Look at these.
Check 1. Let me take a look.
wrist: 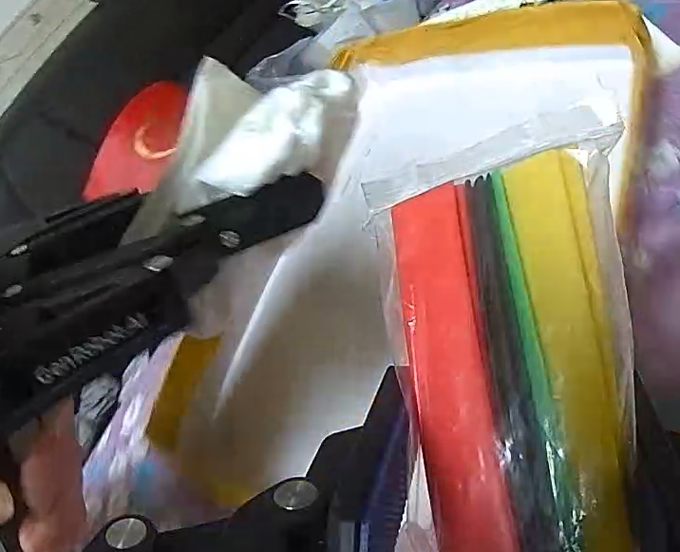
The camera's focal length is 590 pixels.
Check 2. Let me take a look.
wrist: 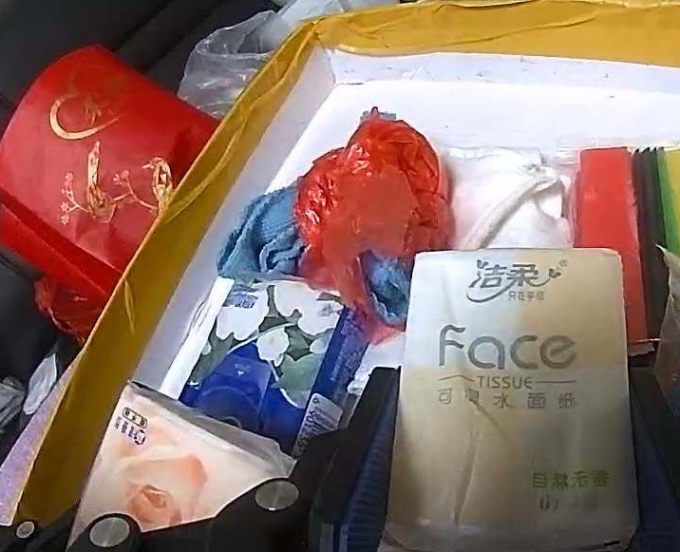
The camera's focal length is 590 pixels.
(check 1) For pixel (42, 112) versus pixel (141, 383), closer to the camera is pixel (141, 383).
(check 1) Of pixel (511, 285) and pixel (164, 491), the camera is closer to pixel (511, 285).
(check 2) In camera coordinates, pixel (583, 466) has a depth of 9.6 cm.
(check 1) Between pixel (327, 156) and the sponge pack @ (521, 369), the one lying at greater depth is pixel (327, 156).
